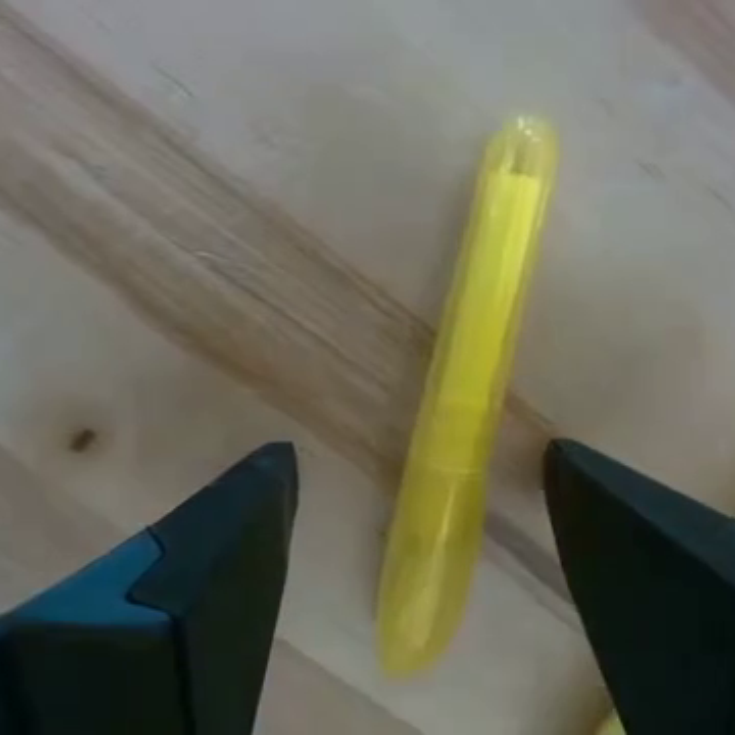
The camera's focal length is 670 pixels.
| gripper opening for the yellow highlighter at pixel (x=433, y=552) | 1 centimetre |
